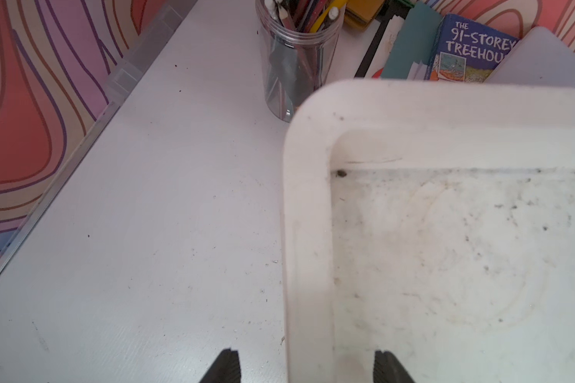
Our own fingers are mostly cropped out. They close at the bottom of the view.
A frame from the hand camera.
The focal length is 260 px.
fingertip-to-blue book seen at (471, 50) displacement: 22.1cm to the right; 12.5cm up; 36.3cm forward.
